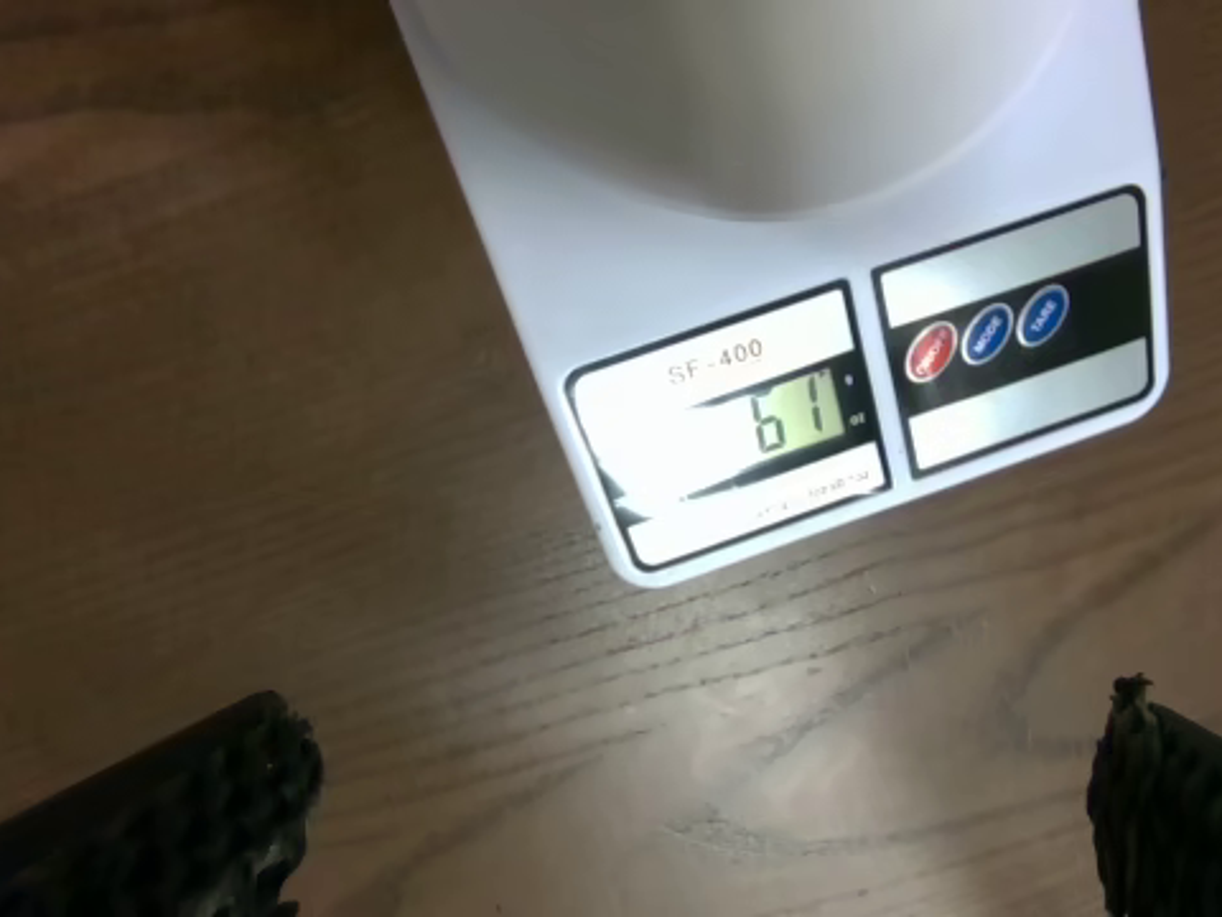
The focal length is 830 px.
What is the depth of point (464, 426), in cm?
20.6
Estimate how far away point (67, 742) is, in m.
0.214
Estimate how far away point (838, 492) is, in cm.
20.7
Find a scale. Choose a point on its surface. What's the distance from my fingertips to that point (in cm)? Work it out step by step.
Where the fingertips would meet: at (702, 751), depth ≈ 9.5 cm
Scale: at (838, 332), depth ≈ 19.1 cm
Ahead = object depth − fingertip depth = 19.1 − 9.5 = 9.6 cm
Right of the fingertips ≈ 3.0 cm
Down from the fingertips ≈ -6.3 cm
Distance = √(ahead² + right² + down²) = √(9.6² + 3.0² + (-6.3)²) = 11.9 cm
